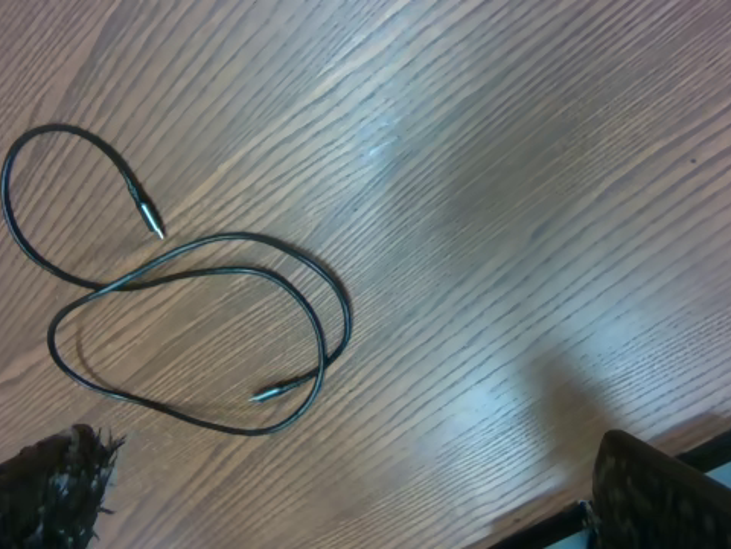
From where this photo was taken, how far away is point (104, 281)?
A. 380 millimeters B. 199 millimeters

A

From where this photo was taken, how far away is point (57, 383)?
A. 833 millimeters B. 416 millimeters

B

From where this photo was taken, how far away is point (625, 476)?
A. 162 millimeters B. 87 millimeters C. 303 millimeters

B

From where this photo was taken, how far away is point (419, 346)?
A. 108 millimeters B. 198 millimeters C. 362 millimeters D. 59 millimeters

C

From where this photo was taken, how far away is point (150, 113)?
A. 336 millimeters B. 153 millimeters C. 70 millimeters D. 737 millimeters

A

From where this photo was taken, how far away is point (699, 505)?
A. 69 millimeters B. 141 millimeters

A

